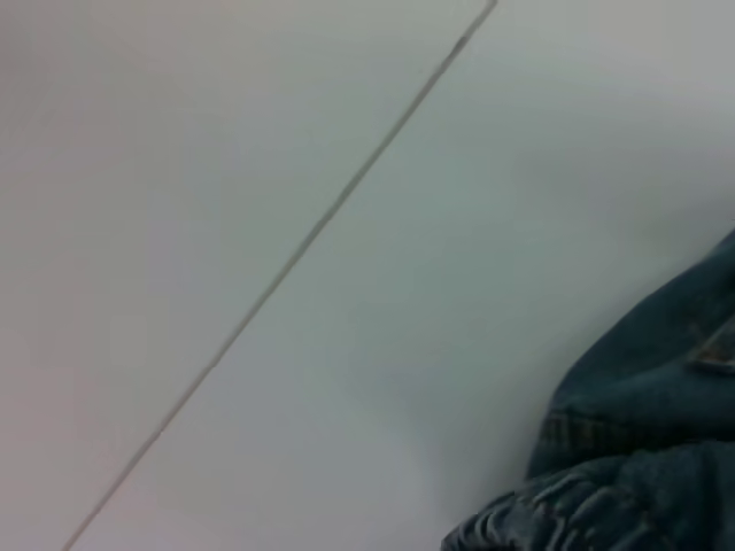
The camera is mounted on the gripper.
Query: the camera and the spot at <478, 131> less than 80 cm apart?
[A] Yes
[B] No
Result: [A]
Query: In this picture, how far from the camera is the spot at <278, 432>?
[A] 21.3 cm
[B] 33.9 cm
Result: [B]
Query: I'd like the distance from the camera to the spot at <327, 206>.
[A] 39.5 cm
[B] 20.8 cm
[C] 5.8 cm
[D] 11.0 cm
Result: [A]
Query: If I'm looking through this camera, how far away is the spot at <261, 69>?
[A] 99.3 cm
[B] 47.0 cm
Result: [B]
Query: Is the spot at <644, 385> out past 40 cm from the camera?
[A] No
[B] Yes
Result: [A]
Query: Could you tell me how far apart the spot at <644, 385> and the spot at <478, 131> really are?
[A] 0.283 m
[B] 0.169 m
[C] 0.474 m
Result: [B]
